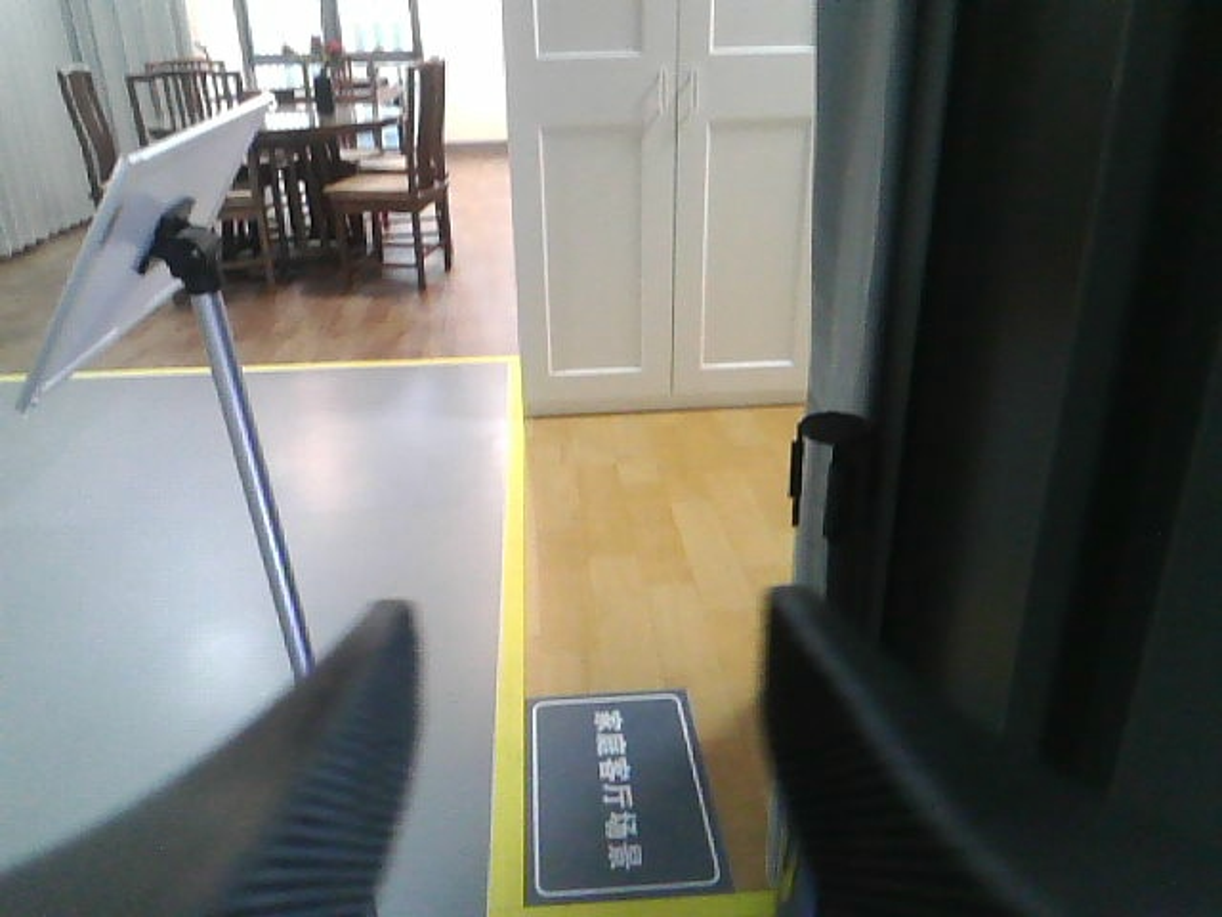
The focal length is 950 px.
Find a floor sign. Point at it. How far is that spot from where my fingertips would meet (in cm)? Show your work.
Where the fingertips would meet: pixel (587, 657), depth: about 12.0 cm
Floor sign: pixel (625, 791), depth: about 156.1 cm
Forward = object depth - fingertip depth = 156.1 - 12.0 = 144.1 cm
Right of the fingertips: about 6.5 cm
Down from the fingertips: about 57.7 cm
Total distance = sqrt(forward^2 + right^2 + down^2) = sqrt(144.1^2 + 6.5^2 + 57.7^2) = 155.4 cm
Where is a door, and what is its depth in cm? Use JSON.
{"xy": [745, 230], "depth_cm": 280.0}
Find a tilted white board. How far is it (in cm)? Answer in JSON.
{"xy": [134, 237], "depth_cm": 71.5}
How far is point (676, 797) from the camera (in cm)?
155.0
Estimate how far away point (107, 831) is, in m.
0.073
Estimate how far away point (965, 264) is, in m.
0.815
